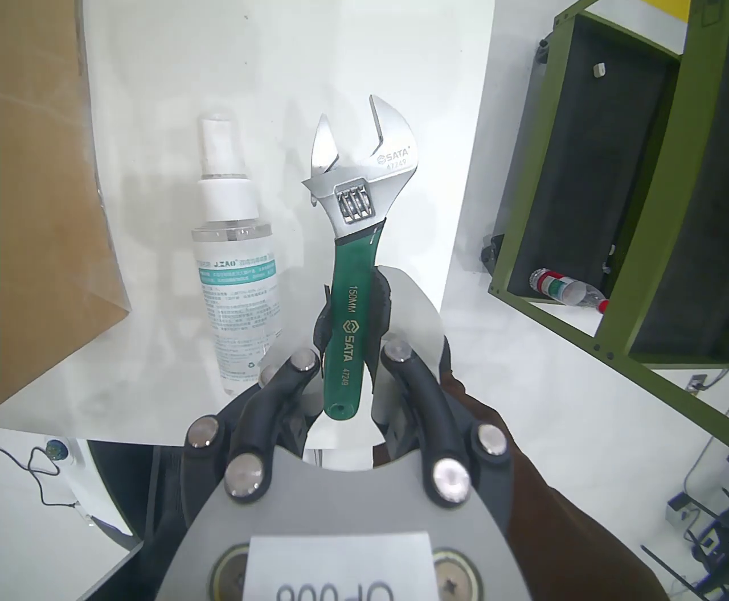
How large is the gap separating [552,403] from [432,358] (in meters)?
1.332

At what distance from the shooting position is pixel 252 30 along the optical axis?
0.127 m

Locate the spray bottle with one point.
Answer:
(236, 268)

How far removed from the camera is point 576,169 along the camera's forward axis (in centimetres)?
63.8

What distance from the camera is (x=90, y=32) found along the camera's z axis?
119mm

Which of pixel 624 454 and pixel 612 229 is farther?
pixel 624 454

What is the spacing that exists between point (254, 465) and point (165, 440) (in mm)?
213

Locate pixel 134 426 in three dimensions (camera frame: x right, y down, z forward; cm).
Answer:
(-16.9, 10.6, 20.1)

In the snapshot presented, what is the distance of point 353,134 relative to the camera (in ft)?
0.483

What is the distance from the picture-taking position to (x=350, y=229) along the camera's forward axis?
110 millimetres

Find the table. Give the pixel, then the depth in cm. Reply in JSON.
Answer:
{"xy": [426, 58], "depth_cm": 13.7}

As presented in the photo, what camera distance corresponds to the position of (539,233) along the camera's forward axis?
678 mm

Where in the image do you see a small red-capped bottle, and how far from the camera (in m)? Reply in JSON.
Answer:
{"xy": [564, 287], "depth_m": 0.634}

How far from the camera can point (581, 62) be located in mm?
555

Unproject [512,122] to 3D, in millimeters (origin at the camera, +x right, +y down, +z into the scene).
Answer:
(420, -443, 697)

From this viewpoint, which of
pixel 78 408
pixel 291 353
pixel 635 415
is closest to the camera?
pixel 291 353

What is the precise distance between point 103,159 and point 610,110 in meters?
0.959

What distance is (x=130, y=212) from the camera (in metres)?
0.152

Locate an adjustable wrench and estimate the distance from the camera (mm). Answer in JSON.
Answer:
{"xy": [356, 188], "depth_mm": 106}

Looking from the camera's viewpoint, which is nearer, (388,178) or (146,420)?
(388,178)

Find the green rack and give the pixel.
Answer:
(655, 200)

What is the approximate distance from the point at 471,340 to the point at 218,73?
0.958 m
